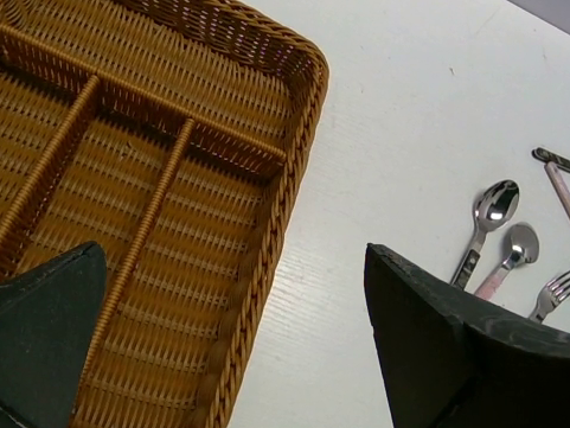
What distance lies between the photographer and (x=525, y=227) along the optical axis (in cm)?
54.9

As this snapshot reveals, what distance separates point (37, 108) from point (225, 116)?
0.556 feet

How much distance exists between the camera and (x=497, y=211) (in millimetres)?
523

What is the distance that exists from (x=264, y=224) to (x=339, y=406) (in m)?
0.18

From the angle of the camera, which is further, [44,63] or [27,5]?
[27,5]

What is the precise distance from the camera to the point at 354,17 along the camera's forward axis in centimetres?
55.8

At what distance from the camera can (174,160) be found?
364 mm

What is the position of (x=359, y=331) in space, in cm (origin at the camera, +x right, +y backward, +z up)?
(6.9, -44.5, -11.0)

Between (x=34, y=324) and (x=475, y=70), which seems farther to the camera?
(x=475, y=70)

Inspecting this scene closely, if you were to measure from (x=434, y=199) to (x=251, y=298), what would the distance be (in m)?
0.26

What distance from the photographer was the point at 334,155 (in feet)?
1.61

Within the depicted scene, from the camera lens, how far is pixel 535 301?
530 millimetres

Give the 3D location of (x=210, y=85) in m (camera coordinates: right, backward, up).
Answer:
(-0.074, -0.451, 0.126)

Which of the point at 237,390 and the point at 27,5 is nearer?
the point at 237,390

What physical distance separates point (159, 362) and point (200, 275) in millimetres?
77

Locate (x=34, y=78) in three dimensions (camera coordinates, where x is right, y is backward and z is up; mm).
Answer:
(-221, -391, 119)

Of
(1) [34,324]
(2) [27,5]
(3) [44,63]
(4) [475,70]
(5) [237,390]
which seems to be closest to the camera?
(1) [34,324]

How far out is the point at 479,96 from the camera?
593 millimetres

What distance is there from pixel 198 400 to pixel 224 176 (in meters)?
0.19

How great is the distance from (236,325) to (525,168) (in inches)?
16.86

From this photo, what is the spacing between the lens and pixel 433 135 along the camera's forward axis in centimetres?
54.7

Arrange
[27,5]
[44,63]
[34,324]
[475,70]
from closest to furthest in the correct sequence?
[34,324], [44,63], [27,5], [475,70]

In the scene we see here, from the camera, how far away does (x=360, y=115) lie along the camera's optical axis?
0.52 metres
